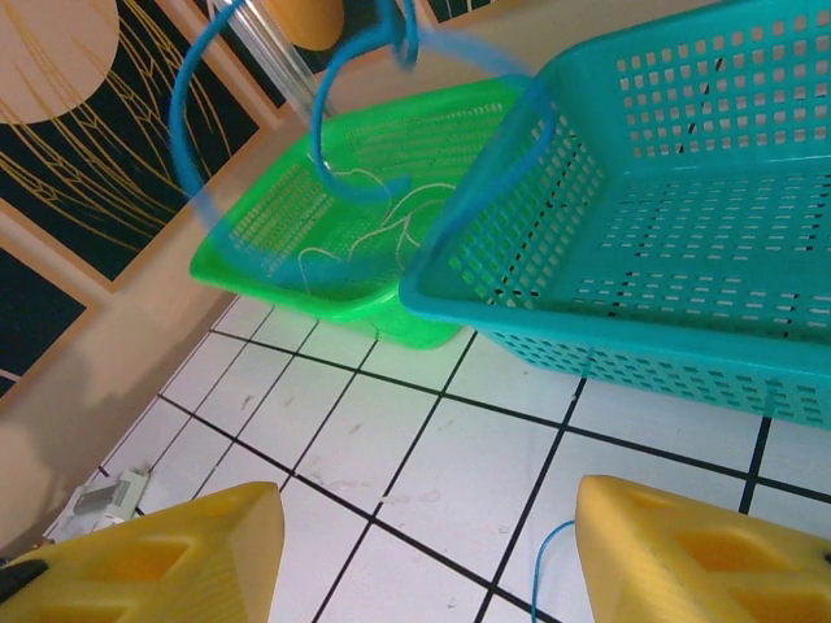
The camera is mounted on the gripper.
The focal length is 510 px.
In which direction and by how much should the end effector translate sideways to align with the teal plastic basket @ (656, 260)?
Answer: Right by 16.3cm.
how far do the fingers have to go forward to get to the teal plastic basket @ (656, 260)
Answer: 26.4cm.
